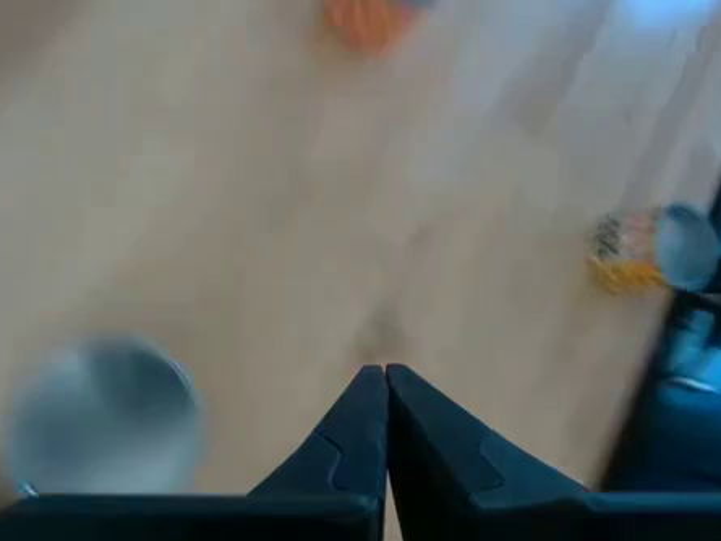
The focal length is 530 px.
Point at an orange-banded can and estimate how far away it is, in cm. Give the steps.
Position in the image: (653, 250)
Opposite edges: (654, 208), (654, 285)
Size in the image = 285 − 208 = 77 px
Physical size ≈ 5.7 cm
Depth = focal length × physical size ÷ size in the image = 530 × 5.7 ÷ 77 = 39.2 cm
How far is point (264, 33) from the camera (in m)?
0.327
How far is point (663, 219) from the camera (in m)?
0.380
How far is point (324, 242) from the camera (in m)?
0.337
